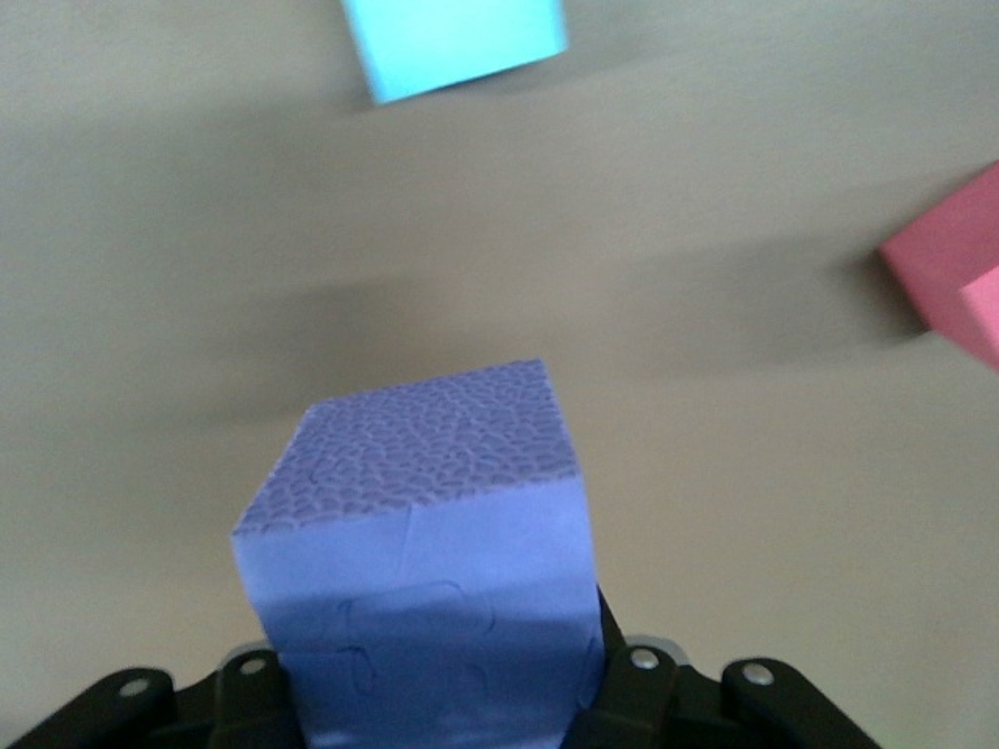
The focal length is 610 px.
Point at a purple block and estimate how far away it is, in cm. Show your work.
Position in the image: (414, 550)
Endpoints: (256, 611), (591, 544)
Size in the image = sqrt((591 - 256)^2 + (611 - 544)^2) = 342 px
Actual size: about 5.7 cm
Depth = focal length * actual size / size in the image = 610 * 5.7 / 342 = 10.2 cm
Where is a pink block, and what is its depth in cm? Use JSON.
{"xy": [945, 256], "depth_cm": 24.5}
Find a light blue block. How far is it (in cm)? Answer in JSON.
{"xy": [417, 46], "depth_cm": 18.8}
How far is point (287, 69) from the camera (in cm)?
24.3
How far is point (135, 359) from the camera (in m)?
0.31
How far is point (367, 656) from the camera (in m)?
0.10
